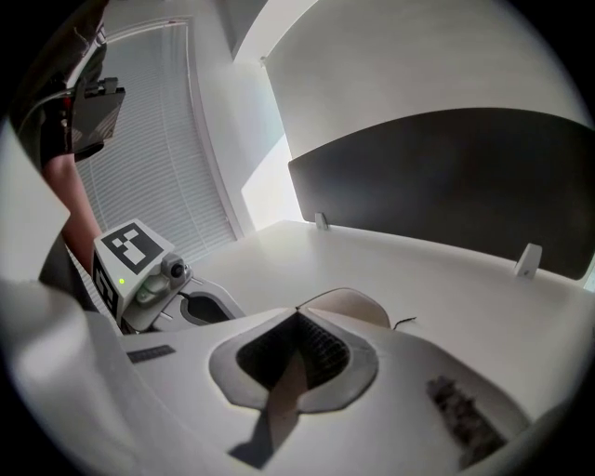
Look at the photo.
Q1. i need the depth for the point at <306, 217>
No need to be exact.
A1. Close to 54 cm.

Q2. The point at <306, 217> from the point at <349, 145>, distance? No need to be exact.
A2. About 31 cm apart.

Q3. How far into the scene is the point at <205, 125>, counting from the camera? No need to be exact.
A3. Maybe 49 cm.

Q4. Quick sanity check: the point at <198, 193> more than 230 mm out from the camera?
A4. yes

